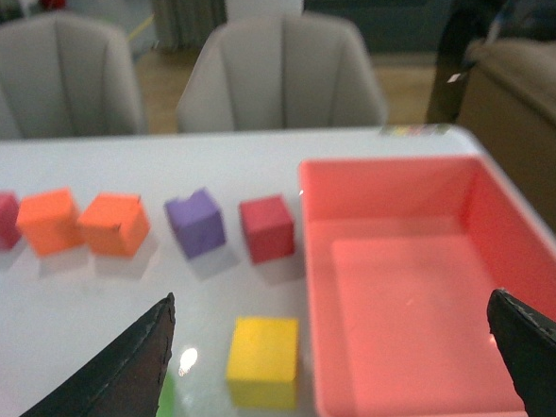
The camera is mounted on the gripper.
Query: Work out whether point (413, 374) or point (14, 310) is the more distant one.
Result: point (14, 310)
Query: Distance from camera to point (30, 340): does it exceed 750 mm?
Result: No
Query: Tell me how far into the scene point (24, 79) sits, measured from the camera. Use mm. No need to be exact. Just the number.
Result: 918
